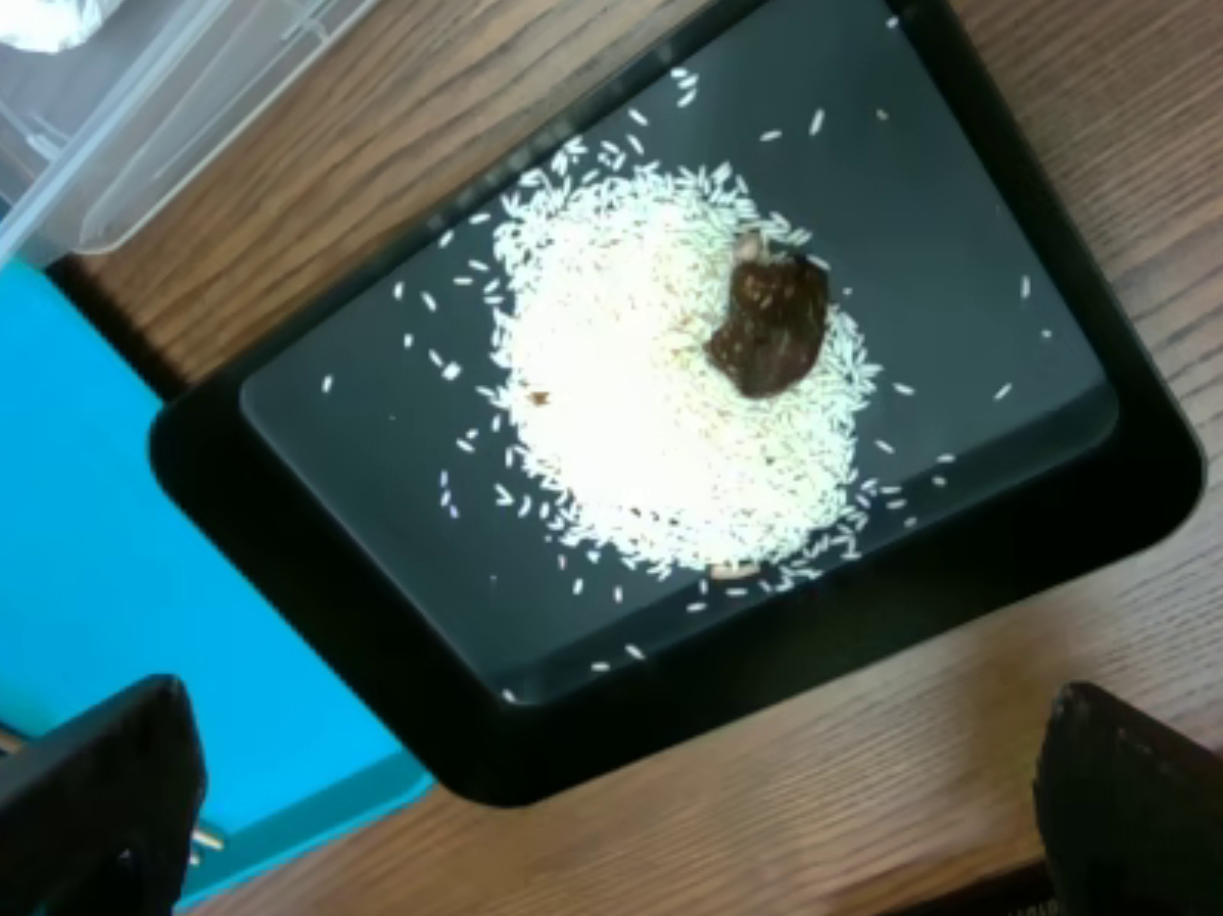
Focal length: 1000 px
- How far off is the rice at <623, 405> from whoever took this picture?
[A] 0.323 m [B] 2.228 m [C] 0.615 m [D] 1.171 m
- A
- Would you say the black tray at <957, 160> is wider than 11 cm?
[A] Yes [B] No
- A
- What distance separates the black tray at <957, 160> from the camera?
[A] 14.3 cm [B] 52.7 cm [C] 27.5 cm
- C
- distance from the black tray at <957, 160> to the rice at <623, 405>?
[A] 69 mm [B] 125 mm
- B
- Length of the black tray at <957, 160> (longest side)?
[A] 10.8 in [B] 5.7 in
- A
